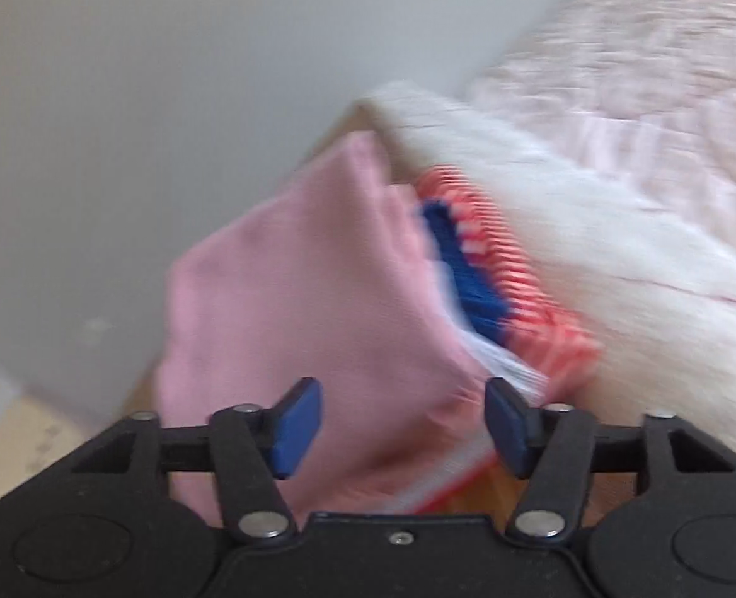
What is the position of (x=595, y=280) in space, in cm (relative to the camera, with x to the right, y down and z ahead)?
(11.9, -0.9, 22.7)

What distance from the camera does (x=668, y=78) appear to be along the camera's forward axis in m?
0.650

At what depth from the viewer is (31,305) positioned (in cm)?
166.4

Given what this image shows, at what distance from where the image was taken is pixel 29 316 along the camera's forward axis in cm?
169.0

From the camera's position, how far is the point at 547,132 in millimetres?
884

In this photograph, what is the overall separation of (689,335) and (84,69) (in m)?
1.771

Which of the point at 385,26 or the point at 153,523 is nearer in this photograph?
the point at 153,523

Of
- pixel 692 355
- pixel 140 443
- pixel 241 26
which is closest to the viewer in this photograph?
pixel 140 443

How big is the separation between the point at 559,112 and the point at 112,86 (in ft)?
4.587

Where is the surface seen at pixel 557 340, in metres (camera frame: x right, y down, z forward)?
(0.087, 0.020, 0.204)

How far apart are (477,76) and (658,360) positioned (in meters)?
1.499

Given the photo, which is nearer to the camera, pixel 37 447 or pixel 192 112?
pixel 192 112

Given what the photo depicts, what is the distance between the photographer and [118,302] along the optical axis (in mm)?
1706

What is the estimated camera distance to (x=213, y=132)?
1.445 m

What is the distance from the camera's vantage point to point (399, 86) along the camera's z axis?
1.375 meters

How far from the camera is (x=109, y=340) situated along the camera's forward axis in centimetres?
178.4

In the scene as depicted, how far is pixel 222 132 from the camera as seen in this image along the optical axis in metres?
1.450

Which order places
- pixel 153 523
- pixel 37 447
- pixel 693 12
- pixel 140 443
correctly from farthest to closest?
pixel 37 447
pixel 693 12
pixel 140 443
pixel 153 523

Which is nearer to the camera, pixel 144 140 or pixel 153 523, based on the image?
pixel 153 523

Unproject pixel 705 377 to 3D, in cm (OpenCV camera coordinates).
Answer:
(13.1, 3.2, 14.8)

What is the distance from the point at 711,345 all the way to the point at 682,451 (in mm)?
116

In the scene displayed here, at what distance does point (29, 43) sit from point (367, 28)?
4.099ft

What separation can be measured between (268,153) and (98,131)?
63.7cm
